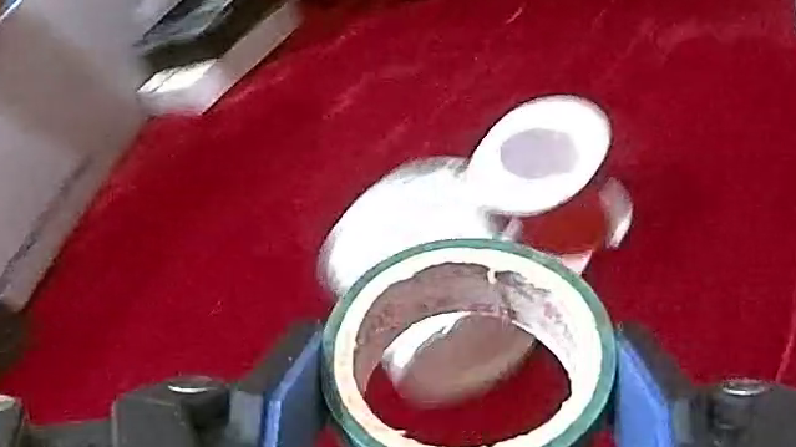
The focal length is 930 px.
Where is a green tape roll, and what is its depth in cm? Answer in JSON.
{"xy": [513, 284], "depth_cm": 13.8}
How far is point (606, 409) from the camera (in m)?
0.117
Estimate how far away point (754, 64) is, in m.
0.402
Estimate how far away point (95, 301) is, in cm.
43.6
